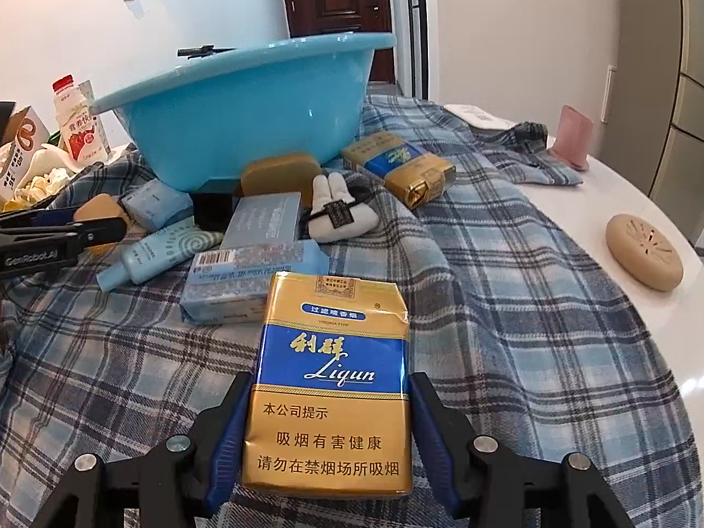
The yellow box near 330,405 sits 10cm from the camera.
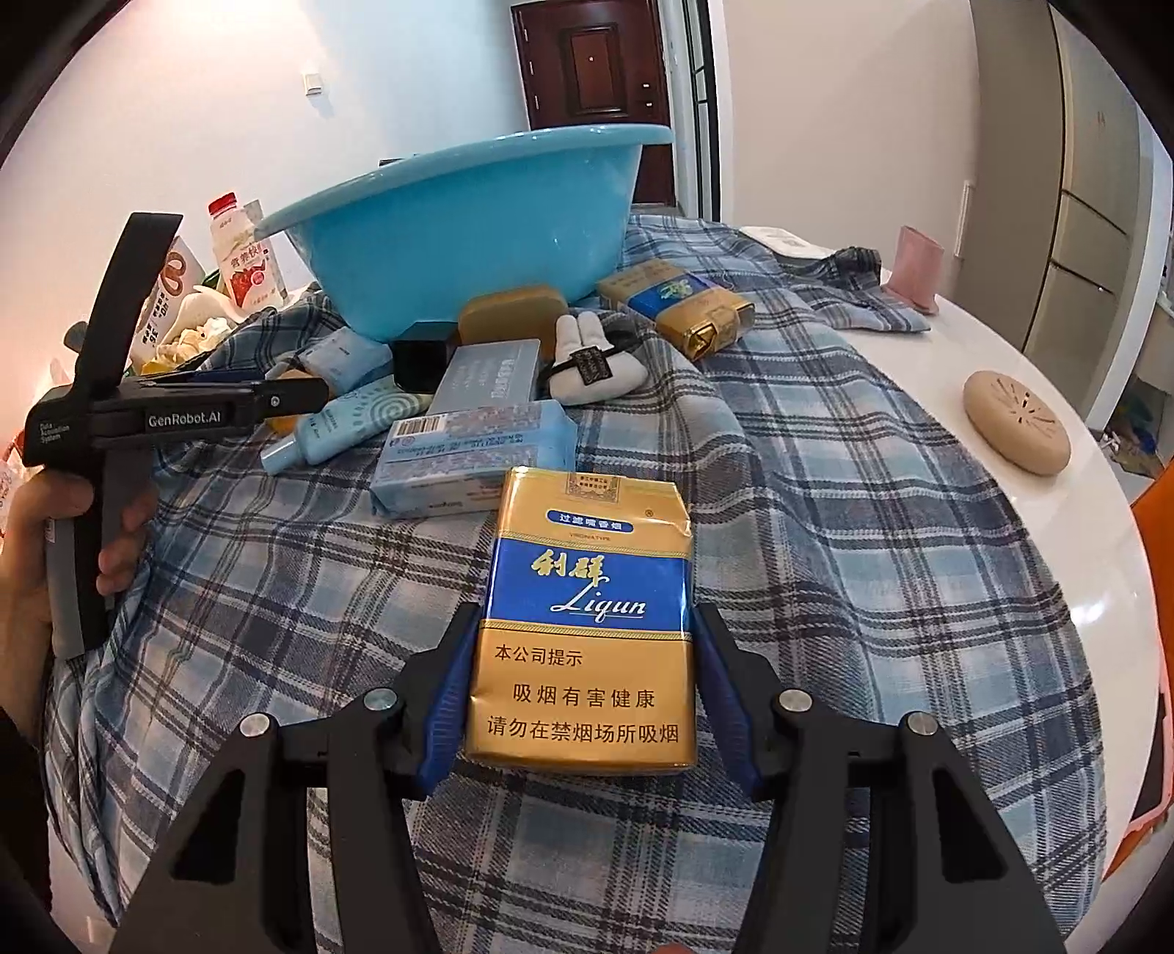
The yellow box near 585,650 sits 10cm from the camera.
